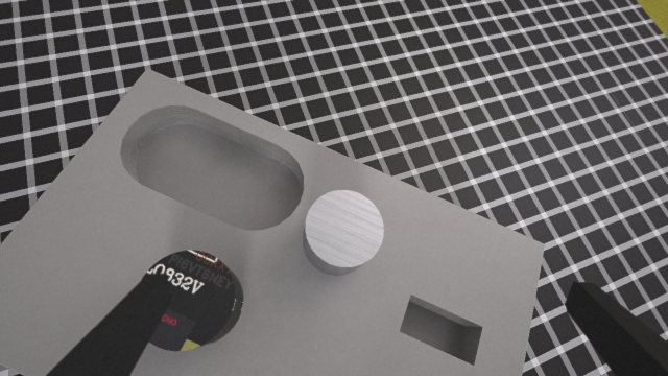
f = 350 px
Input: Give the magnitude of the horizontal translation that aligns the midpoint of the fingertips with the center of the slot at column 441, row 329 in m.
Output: 0.047
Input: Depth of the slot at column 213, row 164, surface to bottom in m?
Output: 0.018
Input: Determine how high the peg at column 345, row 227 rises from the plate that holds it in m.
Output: 0.024
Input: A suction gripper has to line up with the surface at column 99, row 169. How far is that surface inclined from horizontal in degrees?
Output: 0
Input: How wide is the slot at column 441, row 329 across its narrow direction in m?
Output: 0.016
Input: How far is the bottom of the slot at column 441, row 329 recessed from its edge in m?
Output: 0.016
